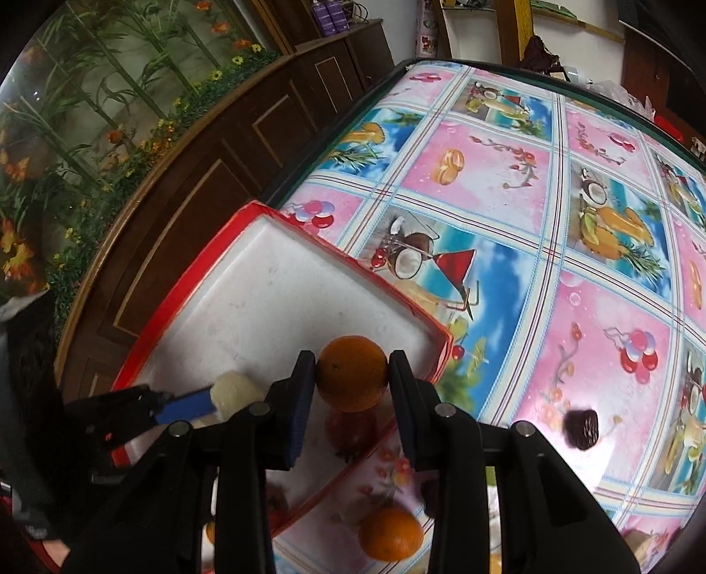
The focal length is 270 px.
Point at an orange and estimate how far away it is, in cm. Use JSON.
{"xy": [351, 365], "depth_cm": 11.2}
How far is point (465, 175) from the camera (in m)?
0.210
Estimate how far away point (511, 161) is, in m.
0.203
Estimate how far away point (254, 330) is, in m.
0.198
